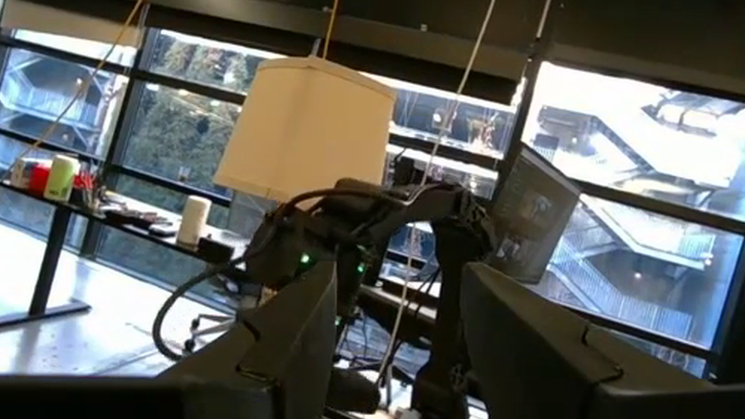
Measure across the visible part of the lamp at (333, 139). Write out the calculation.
Real size ≈ 22.0 cm
Endpoints: (241, 113), (384, 154)
Size in the image = √((384 - 241)² + (154 - 113)²) = 149 px
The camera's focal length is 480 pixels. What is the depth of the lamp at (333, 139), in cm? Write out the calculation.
Distance = focal length × real size / size in the image = 480 × 22.0 / 149 = 70.9 cm
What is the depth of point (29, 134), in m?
4.41
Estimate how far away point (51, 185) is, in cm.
240.0
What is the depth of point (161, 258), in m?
3.96
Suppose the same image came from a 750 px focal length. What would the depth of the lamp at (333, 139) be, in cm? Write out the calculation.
Distance = focal length × real size / size in the image = 750 × 22.0 / 149 = 110.7 cm
